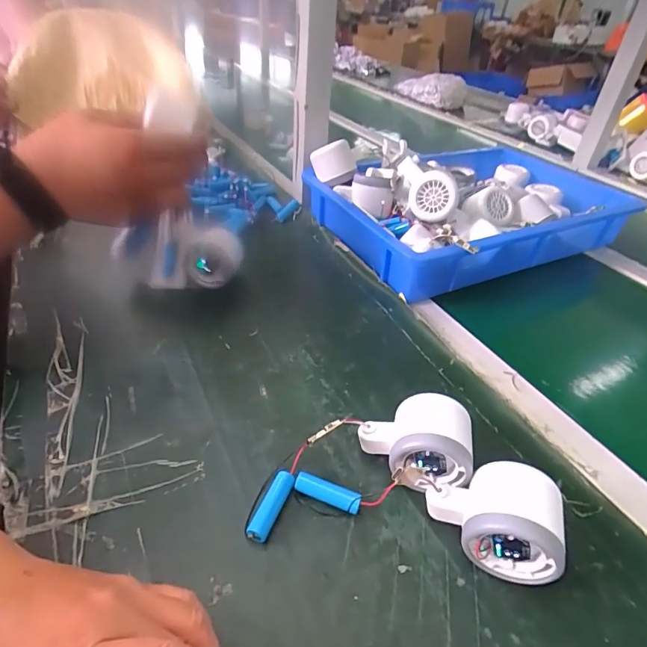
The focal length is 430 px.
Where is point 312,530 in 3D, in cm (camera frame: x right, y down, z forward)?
(-0.8, 14.5, 30.0)

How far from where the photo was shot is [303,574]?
0.28m

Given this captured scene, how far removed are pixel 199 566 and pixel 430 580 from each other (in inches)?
5.93

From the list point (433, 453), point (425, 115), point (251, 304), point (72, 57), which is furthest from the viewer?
point (425, 115)

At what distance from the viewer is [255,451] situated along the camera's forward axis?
346 mm

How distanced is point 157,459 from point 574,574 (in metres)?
0.31

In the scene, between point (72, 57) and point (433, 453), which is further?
point (72, 57)

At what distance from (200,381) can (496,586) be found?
11.14 inches

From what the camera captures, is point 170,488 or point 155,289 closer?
point 170,488

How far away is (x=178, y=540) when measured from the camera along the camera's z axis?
28.9cm

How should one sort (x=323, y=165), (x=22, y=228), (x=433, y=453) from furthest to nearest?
(x=323, y=165), (x=22, y=228), (x=433, y=453)

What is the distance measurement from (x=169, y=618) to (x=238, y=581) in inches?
2.49

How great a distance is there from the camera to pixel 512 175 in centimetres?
74.1

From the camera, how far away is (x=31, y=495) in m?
0.31

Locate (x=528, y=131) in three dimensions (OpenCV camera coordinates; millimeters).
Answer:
(528, -494, 1100)

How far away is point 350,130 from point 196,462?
2.947 feet

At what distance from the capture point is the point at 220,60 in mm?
1751

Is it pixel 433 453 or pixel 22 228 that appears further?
pixel 22 228

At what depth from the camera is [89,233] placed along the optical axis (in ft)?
1.64

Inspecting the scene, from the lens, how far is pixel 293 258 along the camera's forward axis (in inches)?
22.57

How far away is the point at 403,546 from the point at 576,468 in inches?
6.44

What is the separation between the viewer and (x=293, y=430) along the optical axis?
1.198ft

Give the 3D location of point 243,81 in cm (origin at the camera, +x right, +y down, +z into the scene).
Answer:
(-33.8, -102.9, 181.2)
